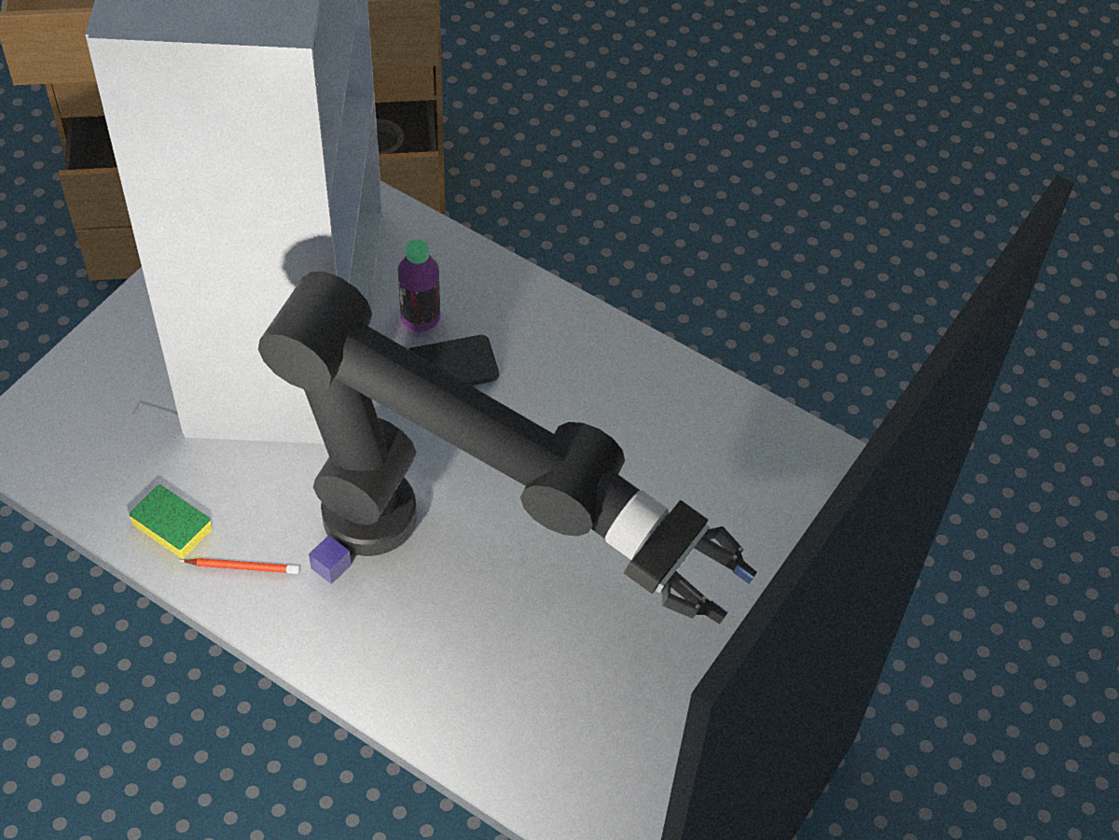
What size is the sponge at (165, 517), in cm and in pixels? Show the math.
Physical span ~ 9.0 cm
Endpoints: (142, 501), (199, 541)
Apparent span = sqrt((199 - 142)**2 + (541 - 501)**2) = 70 px
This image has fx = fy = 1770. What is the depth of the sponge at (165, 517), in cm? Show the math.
Distance = focal length * physical span / apparent span = 1770 * 9.0 / 70 = 227.6 cm
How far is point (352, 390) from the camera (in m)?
1.977
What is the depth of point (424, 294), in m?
2.325
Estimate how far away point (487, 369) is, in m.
2.342
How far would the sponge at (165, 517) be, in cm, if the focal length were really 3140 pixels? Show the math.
Distance = focal length * physical span / apparent span = 3140 * 9.0 / 70 = 403.7 cm
